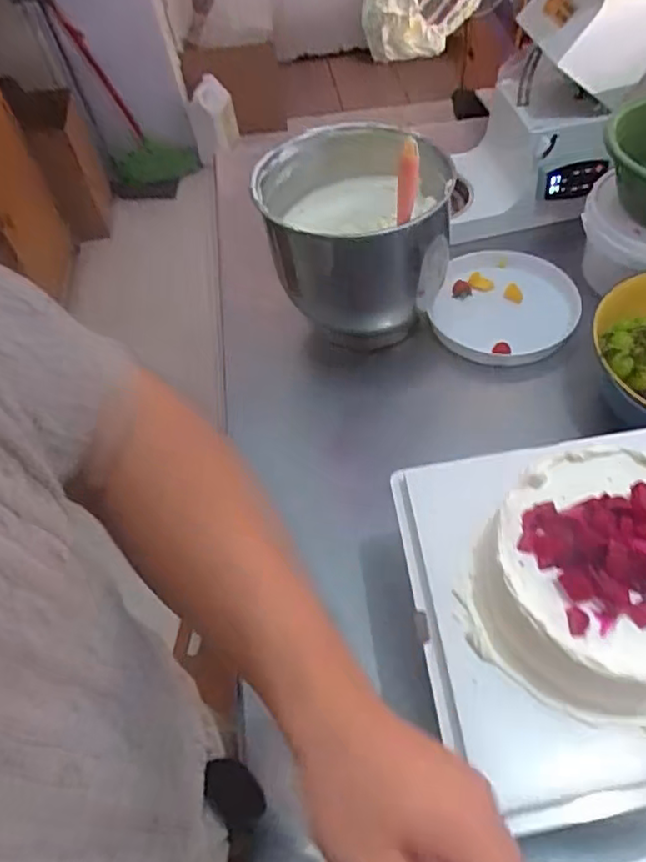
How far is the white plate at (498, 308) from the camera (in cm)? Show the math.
Edges: (427, 312), (581, 312)
Actual size ≈ 20.5 cm
Apparent size = 581 - 427 = 154 px
Focal length ≈ 660 px
Distance from the camera = focal length × actual size / apparent size = 660 × 20.5 / 154 = 87.9 cm
